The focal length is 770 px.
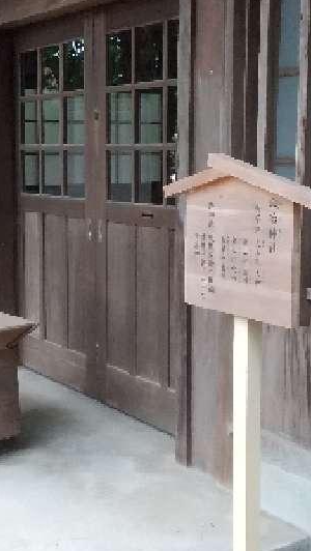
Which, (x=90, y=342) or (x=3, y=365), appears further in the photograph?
(x=90, y=342)

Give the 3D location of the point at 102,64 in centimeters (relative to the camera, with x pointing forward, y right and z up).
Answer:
(410, -29, 114)

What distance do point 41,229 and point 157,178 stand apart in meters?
1.18

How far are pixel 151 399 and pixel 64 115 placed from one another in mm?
1727

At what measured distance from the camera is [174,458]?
11.7 feet

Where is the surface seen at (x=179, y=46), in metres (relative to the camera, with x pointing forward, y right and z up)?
(3.27, 0.10, 0.98)

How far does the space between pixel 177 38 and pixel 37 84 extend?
139 cm

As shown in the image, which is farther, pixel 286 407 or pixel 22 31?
pixel 22 31

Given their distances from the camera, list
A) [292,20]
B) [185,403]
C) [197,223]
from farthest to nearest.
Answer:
[185,403] → [292,20] → [197,223]

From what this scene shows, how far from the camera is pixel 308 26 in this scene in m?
2.67

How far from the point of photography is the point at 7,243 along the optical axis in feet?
16.4

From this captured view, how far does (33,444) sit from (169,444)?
657 millimetres

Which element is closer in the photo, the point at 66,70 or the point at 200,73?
the point at 200,73

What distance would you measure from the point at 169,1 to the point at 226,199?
5.99 feet

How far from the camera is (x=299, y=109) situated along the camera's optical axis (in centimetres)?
272

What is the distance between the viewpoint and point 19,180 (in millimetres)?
4956

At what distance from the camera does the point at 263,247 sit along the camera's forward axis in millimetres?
2040

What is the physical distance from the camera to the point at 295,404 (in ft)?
9.74

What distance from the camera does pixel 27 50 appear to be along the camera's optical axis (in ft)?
15.5

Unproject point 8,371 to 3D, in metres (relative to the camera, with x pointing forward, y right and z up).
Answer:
(3.46, -0.67, -0.43)

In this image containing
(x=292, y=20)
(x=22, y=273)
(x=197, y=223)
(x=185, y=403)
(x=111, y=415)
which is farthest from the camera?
(x=22, y=273)

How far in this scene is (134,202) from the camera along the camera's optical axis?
13.1 ft

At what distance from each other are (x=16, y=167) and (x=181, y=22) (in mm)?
2032
